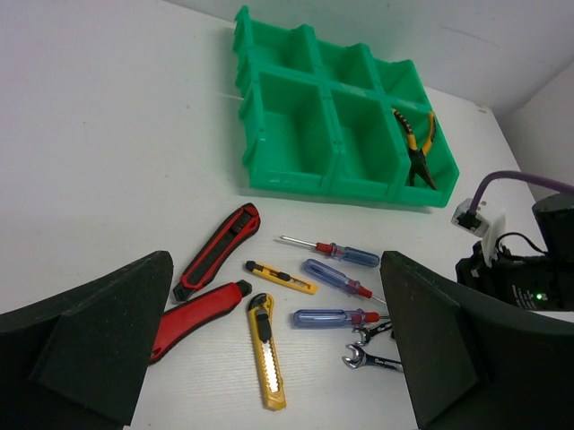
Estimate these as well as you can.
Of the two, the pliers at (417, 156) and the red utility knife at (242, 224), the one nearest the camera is the red utility knife.
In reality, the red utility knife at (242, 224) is 30 mm wide.
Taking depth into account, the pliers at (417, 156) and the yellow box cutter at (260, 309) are 389 mm apart.
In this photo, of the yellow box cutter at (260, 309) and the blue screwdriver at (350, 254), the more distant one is the blue screwdriver.
